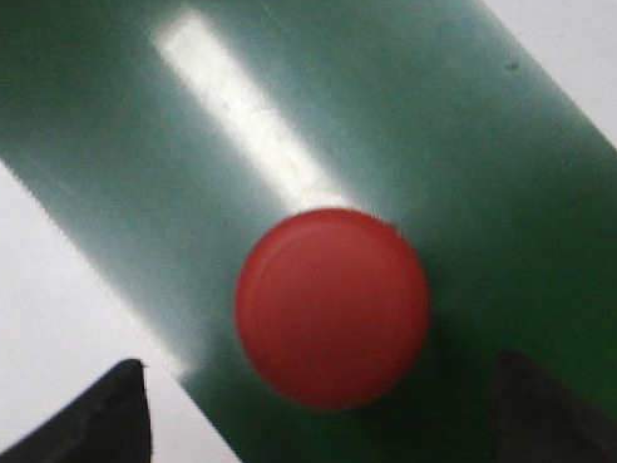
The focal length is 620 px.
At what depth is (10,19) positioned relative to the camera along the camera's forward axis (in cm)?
20.7

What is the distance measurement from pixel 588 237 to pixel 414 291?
9.1cm

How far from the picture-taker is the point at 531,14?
265 mm

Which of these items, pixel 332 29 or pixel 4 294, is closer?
pixel 332 29

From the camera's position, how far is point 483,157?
0.19m

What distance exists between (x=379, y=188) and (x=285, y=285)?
0.08 meters

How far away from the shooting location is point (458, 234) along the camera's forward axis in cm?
19.1

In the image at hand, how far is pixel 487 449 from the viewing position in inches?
7.32

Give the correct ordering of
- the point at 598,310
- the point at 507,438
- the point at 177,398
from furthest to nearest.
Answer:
the point at 177,398 → the point at 598,310 → the point at 507,438

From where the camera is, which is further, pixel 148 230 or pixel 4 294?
pixel 4 294

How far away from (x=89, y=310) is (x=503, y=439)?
0.21m

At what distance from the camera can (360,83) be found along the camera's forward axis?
7.79 inches

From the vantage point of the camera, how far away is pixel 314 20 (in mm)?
200

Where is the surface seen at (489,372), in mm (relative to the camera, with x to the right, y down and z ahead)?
(55, 43, 188)

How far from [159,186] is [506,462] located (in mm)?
135

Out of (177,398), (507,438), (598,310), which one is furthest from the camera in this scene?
(177,398)

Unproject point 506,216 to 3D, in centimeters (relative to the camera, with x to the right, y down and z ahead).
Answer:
(6.1, -0.5, 19.0)

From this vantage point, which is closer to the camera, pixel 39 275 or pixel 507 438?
pixel 507 438

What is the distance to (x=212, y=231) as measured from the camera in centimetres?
19.8

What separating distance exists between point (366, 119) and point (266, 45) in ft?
0.13

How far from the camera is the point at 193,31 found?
20.2 cm

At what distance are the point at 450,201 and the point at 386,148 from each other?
2.6 centimetres

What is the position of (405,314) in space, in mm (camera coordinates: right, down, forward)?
(19, 16, 121)
